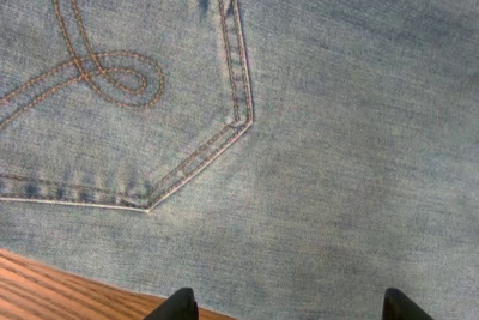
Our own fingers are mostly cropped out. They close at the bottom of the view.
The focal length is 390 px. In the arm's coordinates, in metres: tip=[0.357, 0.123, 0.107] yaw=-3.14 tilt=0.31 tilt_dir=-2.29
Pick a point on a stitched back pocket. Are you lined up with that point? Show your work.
Stitched back pocket: pixel (90, 97)
Spot straight below the gripper: (244, 184)
Gap right in the picture ≈ -0.072 m
Gap up in the picture ≈ 0.046 m
Picture right, in the arm's axes = (cos(yaw), sin(yaw)) = (cos(-3.14), sin(-3.14)) = (-1.000, -0.002)
Picture up, in the arm's axes = (-sin(yaw), cos(yaw)) = (0.002, -1.000)
Move = gap right × picture right + gap up × picture up = -0.072 × (-1.000, -0.002) + 0.046 × (0.002, -1.000) = (0.072, -0.046) m
Goal = tip + move = (0.357, 0.123) + (0.072, -0.046) = (0.429, 0.077) m
Distance to move = √(0.072² + (-0.046)²) = 0.085 m
Lined up (within 0.02 m)? 0.085 ≥ 0.02, so no
